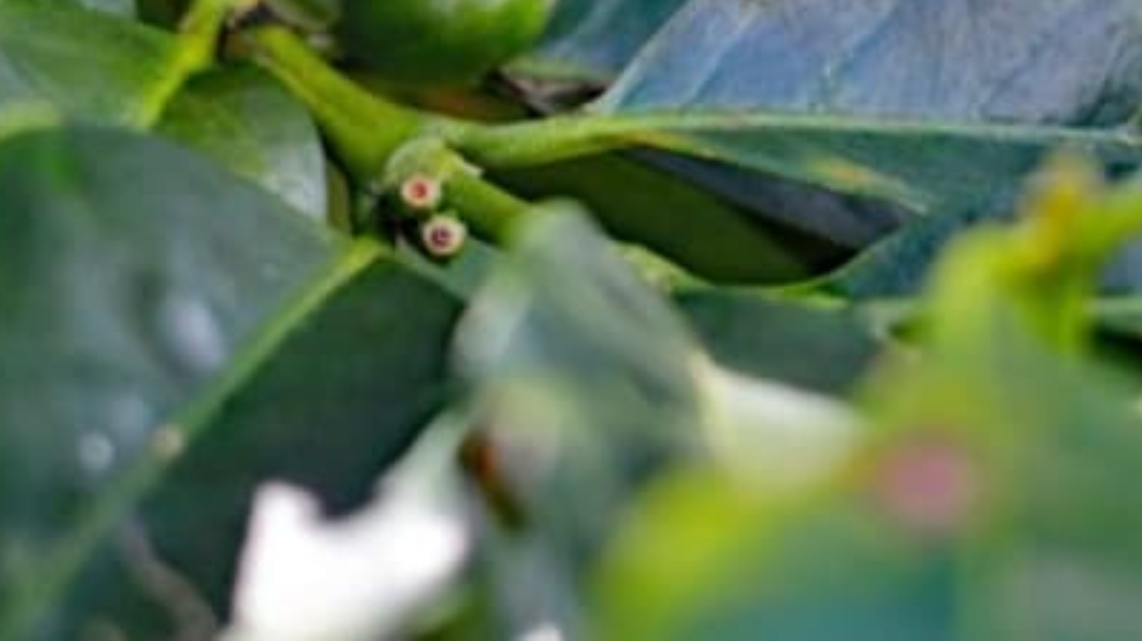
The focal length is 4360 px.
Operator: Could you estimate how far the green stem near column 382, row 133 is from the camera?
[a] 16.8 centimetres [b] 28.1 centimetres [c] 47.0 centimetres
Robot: b
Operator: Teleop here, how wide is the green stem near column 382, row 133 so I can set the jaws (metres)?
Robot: 0.006 metres
